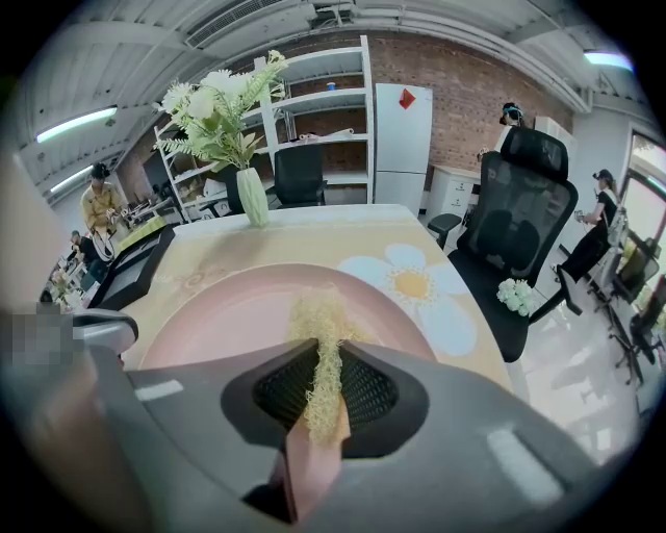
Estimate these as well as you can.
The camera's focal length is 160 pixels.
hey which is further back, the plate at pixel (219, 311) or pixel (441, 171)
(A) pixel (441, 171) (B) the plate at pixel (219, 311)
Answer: A
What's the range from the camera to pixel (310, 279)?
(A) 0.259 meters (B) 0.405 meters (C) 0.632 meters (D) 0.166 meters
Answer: D
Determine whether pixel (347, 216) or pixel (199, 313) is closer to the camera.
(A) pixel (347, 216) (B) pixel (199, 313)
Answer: B
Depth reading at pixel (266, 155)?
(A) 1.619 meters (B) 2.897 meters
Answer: A
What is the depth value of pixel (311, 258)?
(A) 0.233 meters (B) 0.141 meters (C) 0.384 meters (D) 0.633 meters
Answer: A
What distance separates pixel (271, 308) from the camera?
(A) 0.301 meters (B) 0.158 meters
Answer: B
